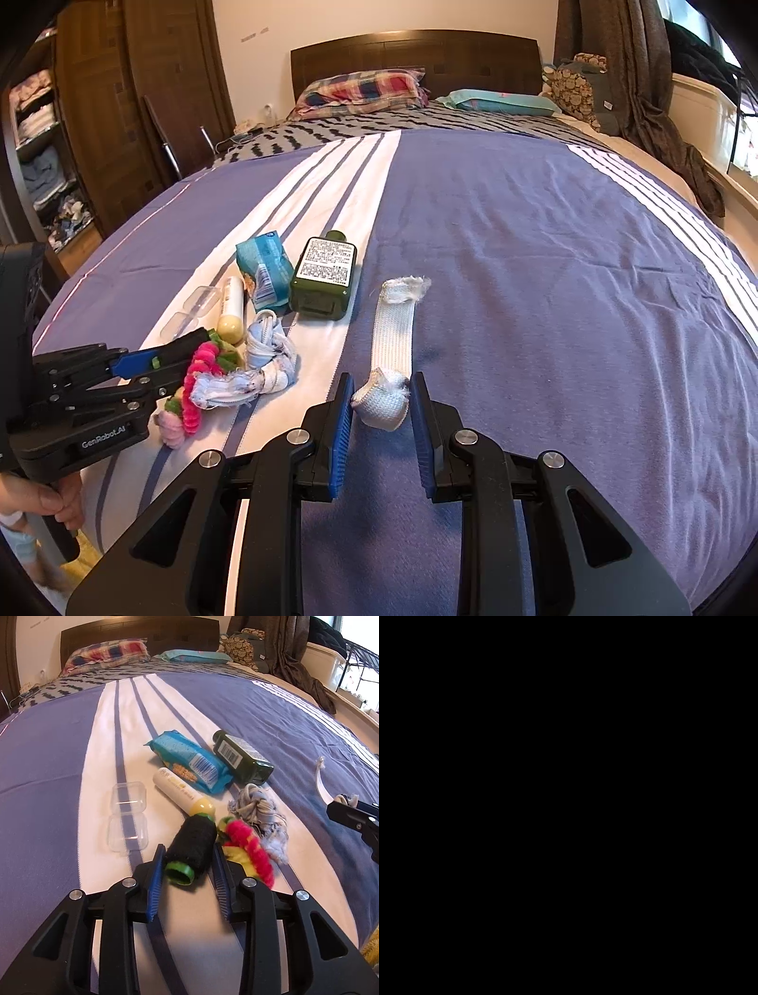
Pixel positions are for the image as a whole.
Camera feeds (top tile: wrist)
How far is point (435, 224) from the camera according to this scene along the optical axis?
0.897 ft

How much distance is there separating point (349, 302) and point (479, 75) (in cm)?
175.0

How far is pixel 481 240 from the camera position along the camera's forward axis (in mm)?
245

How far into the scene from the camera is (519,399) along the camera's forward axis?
5.16 inches

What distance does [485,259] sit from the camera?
0.726ft

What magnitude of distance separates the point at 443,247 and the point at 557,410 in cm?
16.4

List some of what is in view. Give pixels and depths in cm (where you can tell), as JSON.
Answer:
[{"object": "plaid pillow", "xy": [365, 90], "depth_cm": 108.9}, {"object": "wooden wardrobe", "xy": [118, 118]}, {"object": "dark wooden headboard", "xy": [411, 52]}, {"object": "white woven elastic strap", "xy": [393, 332], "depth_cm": 14.3}]

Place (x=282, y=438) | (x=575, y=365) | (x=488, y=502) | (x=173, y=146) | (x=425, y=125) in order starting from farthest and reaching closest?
1. (x=173, y=146)
2. (x=425, y=125)
3. (x=575, y=365)
4. (x=282, y=438)
5. (x=488, y=502)

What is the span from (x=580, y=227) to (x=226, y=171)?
2.694 ft

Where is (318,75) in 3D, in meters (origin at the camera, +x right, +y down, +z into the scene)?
(-0.353, -1.413, 1.300)

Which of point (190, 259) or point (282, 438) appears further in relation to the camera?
point (190, 259)

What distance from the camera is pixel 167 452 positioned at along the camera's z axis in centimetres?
13.0

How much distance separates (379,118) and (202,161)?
111.3 cm

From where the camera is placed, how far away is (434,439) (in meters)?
0.075

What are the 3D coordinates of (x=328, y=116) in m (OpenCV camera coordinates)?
(-0.236, -0.929, 1.153)

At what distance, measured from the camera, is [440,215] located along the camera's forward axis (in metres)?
0.286

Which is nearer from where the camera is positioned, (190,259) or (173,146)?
(190,259)

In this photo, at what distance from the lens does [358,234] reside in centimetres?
27.6
